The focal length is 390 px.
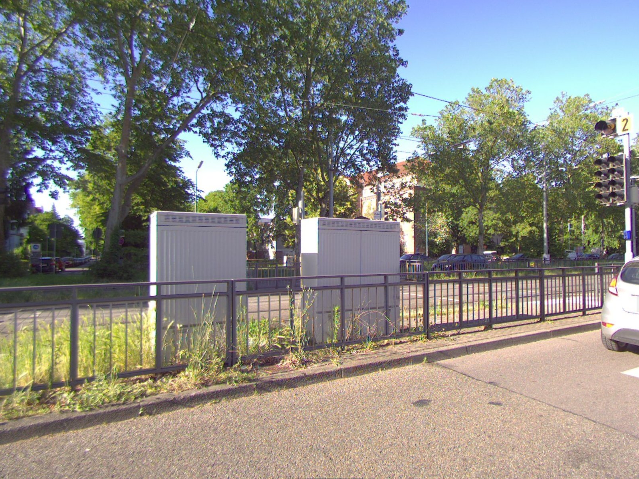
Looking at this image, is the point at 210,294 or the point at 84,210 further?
the point at 84,210

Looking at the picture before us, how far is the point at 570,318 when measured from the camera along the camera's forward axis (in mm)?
6891

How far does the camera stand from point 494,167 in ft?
135

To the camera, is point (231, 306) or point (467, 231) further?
point (467, 231)

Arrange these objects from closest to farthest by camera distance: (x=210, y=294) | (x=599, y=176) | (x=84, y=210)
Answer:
(x=210, y=294) < (x=599, y=176) < (x=84, y=210)

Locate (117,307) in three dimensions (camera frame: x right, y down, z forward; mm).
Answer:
(-4731, 1537, 9462)

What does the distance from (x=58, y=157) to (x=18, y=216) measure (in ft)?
82.0

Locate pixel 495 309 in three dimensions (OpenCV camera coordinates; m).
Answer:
(3.65, 1.39, 7.98)

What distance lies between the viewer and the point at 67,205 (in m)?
50.8

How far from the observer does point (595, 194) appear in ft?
30.3

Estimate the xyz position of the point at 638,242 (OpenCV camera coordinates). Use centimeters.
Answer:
(4129, 35, 4906)

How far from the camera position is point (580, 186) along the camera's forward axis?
44.6 metres

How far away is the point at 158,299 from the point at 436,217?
5548 cm

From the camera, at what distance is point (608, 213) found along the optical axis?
52563 millimetres

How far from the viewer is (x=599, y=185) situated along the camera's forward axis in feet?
30.4

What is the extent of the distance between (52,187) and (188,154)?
64.0 ft

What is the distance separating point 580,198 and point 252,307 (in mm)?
44301

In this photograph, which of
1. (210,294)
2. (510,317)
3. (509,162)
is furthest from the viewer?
(509,162)

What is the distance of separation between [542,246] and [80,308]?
1520 inches

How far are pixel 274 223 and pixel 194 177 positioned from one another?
22000mm

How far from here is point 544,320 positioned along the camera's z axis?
265 inches

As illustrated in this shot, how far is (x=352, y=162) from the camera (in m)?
27.6
